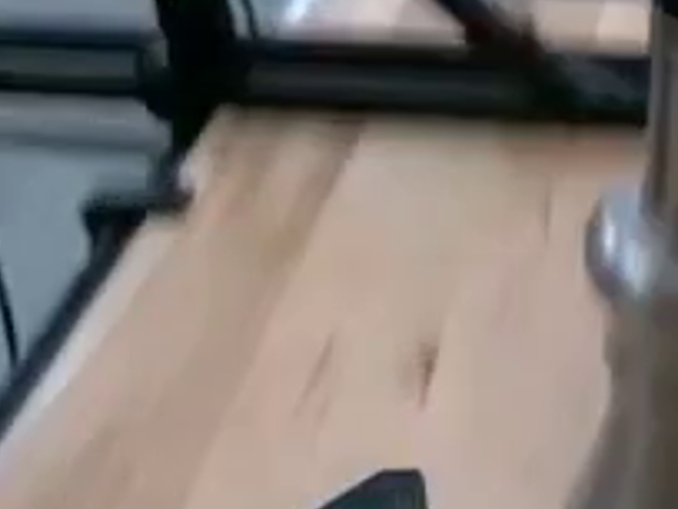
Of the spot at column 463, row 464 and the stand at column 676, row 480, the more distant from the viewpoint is the spot at column 463, row 464.
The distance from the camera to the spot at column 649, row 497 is 21.9 cm.
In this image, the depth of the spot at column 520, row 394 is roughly 49.2 cm.
